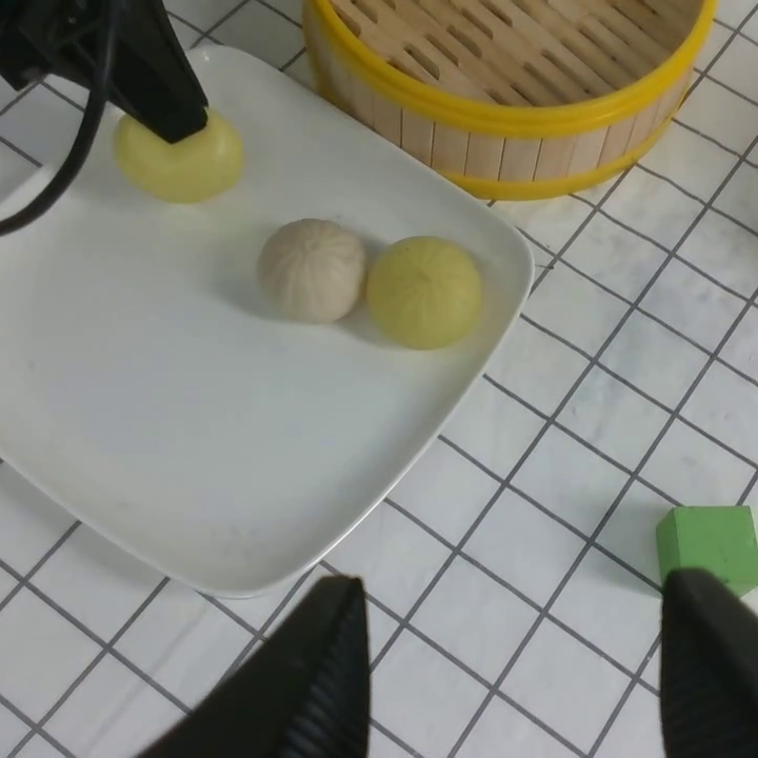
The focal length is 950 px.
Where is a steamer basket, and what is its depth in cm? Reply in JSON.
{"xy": [525, 91], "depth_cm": 51.8}
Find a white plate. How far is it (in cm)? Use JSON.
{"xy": [217, 424], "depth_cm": 45.0}
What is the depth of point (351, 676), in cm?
10.3
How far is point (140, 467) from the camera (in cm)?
43.9
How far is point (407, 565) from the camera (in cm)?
43.2
